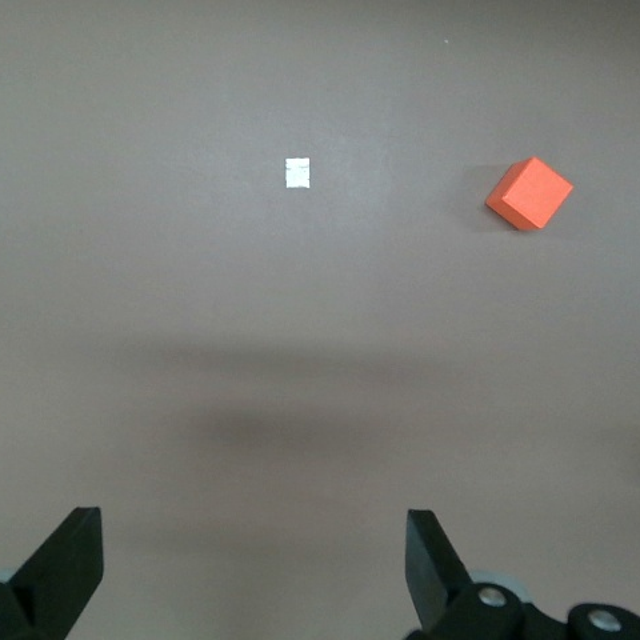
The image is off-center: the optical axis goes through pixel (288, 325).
<question>Report x, y, z in cm for the small white scrap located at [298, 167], relative to the camera, with axes x forward, y left, z up.</question>
<answer>(53.1, -1.0, 16.3)</answer>
